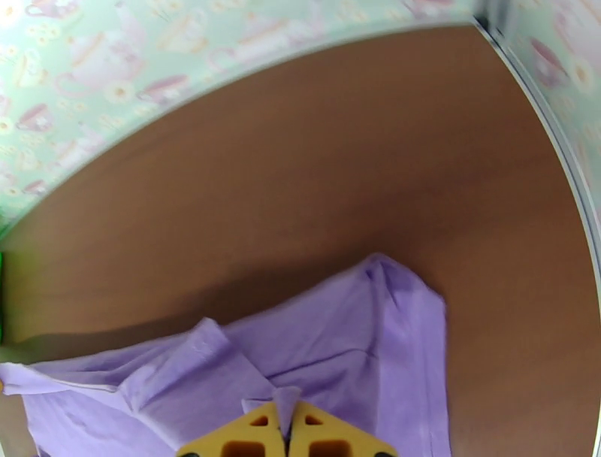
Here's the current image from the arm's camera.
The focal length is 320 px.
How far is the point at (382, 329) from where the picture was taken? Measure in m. Approximately 0.191 m.
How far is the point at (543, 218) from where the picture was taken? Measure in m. Approximately 0.171 m.
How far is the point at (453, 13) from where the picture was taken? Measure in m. Approximately 0.235 m.
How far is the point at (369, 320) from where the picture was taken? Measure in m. Approximately 0.196 m.
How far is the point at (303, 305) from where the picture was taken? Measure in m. Approximately 0.214 m.
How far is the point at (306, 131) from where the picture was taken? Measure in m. Approximately 0.242 m.
